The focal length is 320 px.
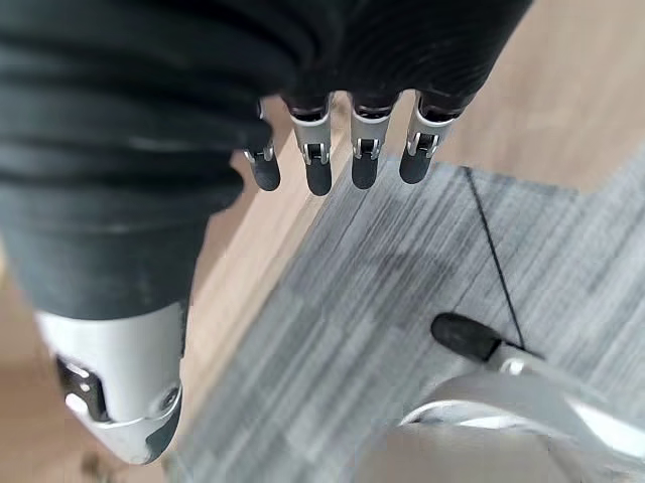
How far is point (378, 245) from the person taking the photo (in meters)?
0.653

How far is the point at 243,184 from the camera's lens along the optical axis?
68 millimetres

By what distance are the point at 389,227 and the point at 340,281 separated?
0.495 ft

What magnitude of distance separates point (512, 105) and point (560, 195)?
10.94 inches

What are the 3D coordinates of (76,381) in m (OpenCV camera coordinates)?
(-0.050, 0.027, 0.068)

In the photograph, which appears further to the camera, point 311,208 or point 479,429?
point 311,208

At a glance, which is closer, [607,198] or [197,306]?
[607,198]

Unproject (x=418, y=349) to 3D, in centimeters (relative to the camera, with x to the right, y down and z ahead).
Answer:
(20.8, 17.4, 59.1)

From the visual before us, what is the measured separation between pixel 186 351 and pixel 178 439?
0.223 m

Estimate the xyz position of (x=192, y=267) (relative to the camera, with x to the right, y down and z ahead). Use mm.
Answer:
(-25, 2, 70)

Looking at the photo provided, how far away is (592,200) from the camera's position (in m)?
0.529

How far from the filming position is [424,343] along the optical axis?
58.9 centimetres

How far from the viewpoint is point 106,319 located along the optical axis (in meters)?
0.060

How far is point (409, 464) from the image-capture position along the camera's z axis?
147 mm

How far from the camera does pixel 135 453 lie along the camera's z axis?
0.330 ft

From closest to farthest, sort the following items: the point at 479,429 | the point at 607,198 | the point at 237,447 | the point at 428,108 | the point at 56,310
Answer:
the point at 56,310 → the point at 428,108 → the point at 479,429 → the point at 607,198 → the point at 237,447

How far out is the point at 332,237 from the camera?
0.694m

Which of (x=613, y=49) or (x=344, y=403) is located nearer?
(x=613, y=49)

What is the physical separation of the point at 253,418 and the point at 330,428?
0.177m

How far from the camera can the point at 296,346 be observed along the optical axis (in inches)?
26.89

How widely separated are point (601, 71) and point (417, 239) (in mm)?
373

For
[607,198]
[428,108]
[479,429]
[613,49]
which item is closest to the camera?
[428,108]

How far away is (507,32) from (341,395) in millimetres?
654
